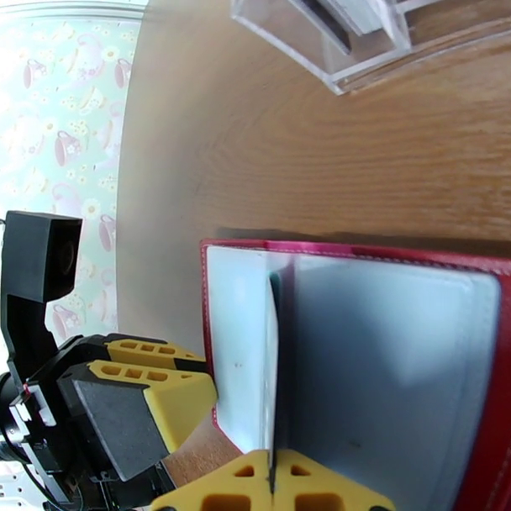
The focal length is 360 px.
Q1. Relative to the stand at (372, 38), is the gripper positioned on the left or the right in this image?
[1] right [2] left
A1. 2

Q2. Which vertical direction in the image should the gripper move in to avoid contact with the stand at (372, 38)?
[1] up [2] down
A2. 2

